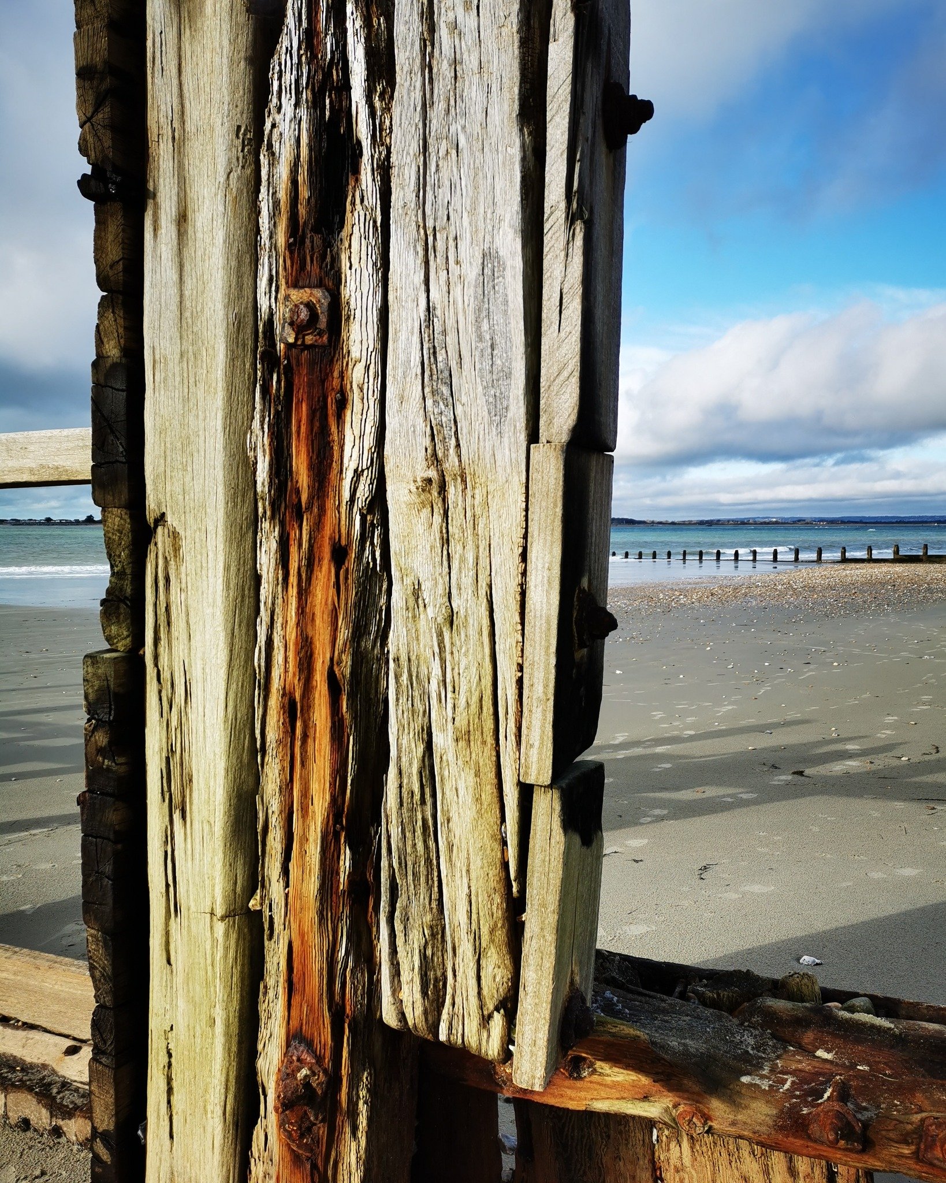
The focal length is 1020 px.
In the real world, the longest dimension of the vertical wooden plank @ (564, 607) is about twenty-two centimetres.
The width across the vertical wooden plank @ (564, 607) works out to six centimetres.
